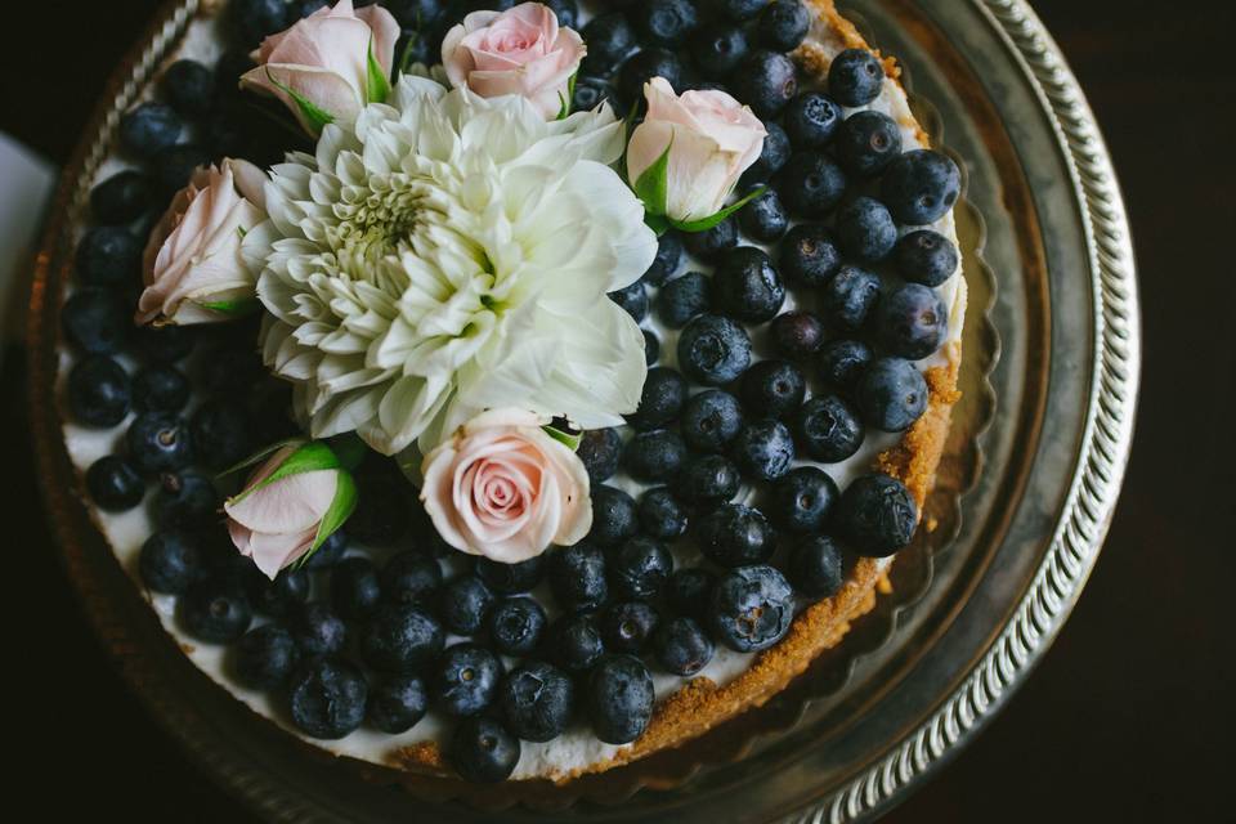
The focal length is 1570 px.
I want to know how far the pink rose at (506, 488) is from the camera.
272mm, roughly.

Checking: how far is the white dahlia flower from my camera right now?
Depth: 269mm.

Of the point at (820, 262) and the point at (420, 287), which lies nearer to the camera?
Pretty sure it's the point at (420, 287).

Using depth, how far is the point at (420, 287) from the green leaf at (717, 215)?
65mm

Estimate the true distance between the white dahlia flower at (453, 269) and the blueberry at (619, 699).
Roughly 95mm.

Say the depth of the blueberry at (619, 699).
The depth is 310mm.

